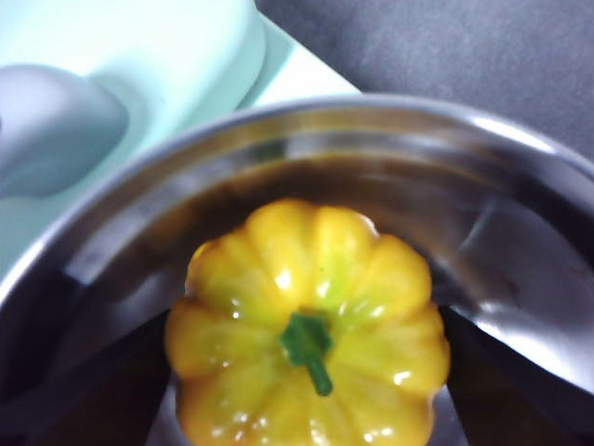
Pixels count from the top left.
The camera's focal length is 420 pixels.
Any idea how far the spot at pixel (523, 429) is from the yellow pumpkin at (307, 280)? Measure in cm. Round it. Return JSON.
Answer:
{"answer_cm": 5}
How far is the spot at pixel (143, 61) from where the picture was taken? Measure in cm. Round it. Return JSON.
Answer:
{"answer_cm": 13}
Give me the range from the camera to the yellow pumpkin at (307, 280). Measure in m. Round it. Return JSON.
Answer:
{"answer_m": 0.10}
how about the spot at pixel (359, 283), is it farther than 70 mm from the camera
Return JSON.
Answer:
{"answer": true}
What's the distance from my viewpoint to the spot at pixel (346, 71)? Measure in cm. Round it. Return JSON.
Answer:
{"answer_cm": 22}
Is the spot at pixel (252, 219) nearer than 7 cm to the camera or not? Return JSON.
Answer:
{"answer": false}
